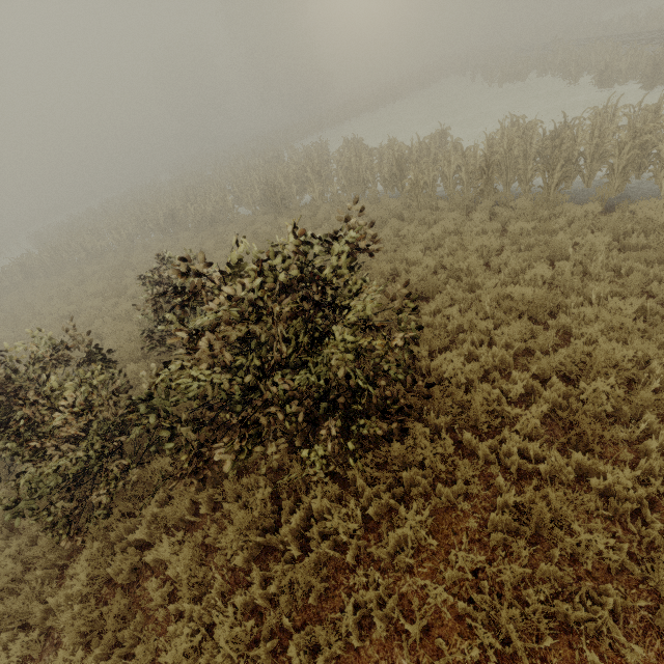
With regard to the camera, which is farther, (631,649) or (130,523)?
(130,523)

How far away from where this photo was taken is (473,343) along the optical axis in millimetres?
6582

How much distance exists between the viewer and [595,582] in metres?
3.55

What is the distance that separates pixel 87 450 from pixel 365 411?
15.3 ft

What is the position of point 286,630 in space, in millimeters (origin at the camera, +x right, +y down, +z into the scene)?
(-548, 3622, 4031)

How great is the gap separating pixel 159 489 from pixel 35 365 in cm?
349

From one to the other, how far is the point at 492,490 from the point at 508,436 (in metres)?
0.80

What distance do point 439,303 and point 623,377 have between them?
3.57 meters

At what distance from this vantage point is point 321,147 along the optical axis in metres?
21.8

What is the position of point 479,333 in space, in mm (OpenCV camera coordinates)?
(2889, 30, 6488)

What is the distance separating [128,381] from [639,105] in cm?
1704

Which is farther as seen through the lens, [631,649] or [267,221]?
[267,221]

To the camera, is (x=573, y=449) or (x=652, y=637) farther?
(x=573, y=449)

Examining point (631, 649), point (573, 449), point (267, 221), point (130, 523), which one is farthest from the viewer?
point (267, 221)

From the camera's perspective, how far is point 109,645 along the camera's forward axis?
14.0 feet

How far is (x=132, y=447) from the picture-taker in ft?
21.5

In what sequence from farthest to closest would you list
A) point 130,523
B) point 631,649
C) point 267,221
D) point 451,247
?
1. point 267,221
2. point 451,247
3. point 130,523
4. point 631,649

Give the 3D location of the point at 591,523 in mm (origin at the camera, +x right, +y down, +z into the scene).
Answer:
(2946, 2170, 3764)

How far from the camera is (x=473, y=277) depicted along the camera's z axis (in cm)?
776

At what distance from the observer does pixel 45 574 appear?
5344mm

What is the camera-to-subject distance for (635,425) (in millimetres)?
4320
